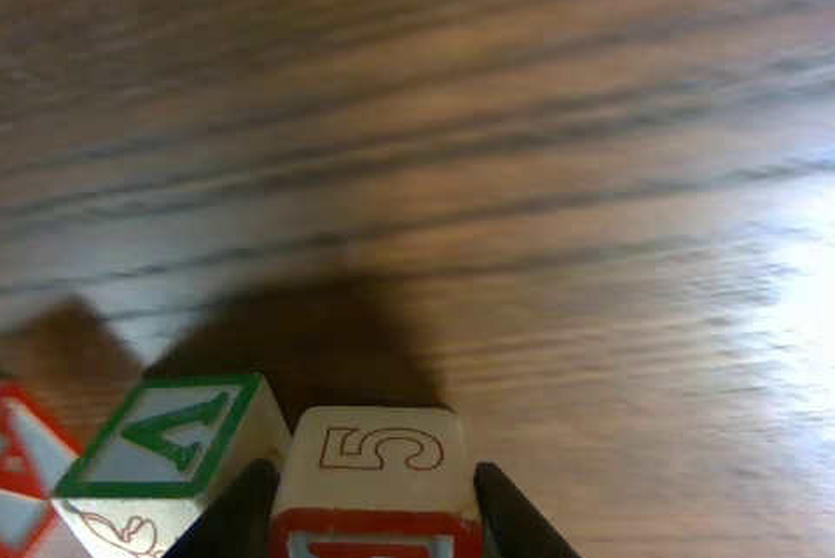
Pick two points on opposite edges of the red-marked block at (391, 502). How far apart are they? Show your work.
True span ≈ 2.7 cm
Edge pixels: (276, 502), (476, 502)
Span in pixels = 476 - 276 = 200 px
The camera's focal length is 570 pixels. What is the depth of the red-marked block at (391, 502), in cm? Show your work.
Depth = focal length · true span / span in pixels = 570 · 2.7 / 200 = 7.7 cm
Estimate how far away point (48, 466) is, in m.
0.128
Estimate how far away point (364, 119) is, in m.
0.079
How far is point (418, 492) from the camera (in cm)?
7.8
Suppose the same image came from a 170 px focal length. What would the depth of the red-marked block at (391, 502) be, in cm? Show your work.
Depth = focal length · true span / span in pixels = 170 · 2.7 / 200 = 2.3 cm
